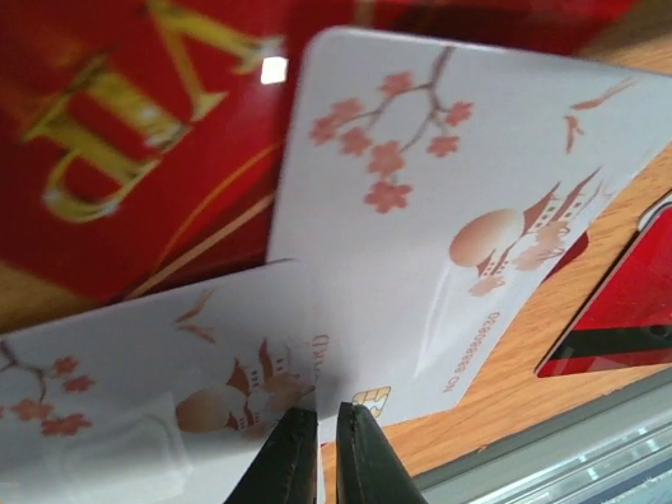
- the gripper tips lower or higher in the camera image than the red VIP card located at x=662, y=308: lower
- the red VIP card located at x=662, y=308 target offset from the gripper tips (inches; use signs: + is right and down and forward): [3.4, -0.1, 1.6]
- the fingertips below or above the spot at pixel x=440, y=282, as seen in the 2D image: below
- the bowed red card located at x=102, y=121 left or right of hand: left
